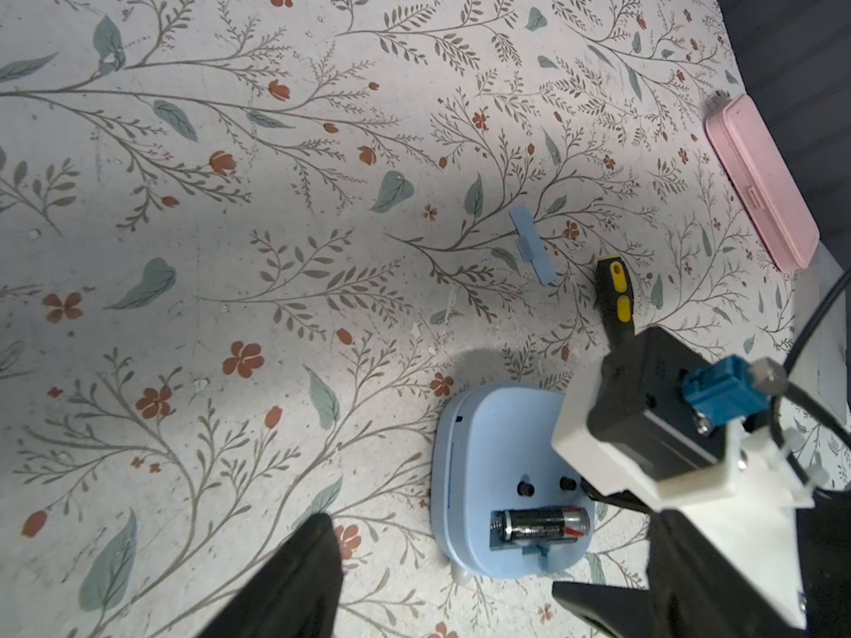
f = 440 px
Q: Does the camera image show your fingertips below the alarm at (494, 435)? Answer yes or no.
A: Yes.
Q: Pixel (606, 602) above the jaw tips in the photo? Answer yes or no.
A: No.
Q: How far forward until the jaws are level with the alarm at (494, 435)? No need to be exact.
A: Around 10cm.
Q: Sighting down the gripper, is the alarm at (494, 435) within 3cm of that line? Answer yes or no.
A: No.
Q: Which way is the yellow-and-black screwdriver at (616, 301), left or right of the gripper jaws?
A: Right.
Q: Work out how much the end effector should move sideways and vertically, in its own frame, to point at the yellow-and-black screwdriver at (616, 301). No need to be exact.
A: Right 10cm, then down 7cm.
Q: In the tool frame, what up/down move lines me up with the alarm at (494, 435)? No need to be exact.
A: Down 8cm.
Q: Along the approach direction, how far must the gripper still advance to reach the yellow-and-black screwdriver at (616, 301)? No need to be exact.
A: Around 23cm.
